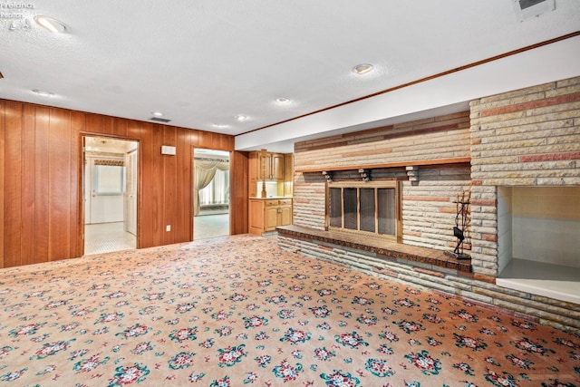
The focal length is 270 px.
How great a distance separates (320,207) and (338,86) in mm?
2279

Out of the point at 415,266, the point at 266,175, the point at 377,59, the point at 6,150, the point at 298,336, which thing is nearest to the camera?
the point at 298,336

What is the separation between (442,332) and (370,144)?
271 centimetres

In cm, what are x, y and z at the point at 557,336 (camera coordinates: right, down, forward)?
(214, 115, 212)

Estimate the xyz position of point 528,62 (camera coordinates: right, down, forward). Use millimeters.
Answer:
(2163, -1182, 2406)

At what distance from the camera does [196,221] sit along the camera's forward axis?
8.75 metres

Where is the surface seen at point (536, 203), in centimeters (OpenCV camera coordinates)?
(280, 11, 302)

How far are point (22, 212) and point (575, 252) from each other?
23.3ft

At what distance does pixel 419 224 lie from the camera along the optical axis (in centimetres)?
357

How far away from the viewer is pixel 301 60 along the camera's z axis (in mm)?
2629

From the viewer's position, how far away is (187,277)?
136 inches

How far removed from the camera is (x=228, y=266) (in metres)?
3.96

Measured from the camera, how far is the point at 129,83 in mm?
3223

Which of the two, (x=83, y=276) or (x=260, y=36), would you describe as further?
(x=83, y=276)

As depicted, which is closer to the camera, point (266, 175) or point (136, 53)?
point (136, 53)

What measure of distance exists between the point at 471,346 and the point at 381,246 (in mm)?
1643

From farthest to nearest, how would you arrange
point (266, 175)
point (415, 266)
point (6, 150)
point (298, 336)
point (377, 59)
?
point (266, 175) → point (6, 150) → point (415, 266) → point (377, 59) → point (298, 336)

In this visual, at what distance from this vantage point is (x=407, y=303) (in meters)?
2.74

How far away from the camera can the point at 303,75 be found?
299 centimetres

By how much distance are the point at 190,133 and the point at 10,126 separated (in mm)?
2673

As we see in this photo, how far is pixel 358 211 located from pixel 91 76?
396cm

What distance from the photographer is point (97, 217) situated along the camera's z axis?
821 cm

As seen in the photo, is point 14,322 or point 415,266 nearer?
point 14,322
